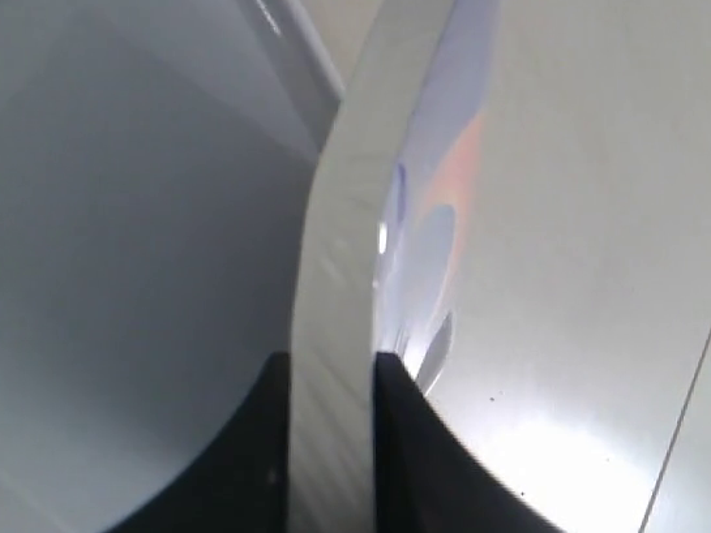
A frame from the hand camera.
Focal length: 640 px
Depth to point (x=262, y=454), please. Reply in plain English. The depth is 8.3 cm.
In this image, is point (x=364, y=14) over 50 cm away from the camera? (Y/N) N
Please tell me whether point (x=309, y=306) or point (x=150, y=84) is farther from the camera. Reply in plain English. My answer is point (x=150, y=84).
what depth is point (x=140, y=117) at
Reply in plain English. Around 19.2 cm.
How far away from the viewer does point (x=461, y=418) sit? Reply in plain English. About 34.2 cm from the camera.
